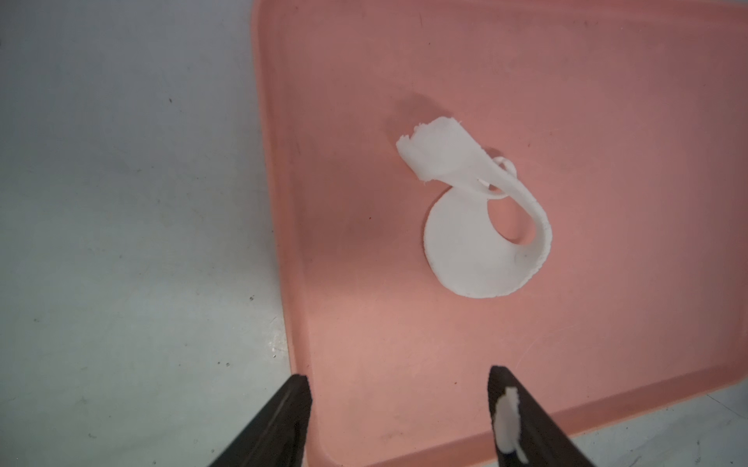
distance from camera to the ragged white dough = 16 cm.
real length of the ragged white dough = 11 cm.
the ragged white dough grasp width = 6 cm.
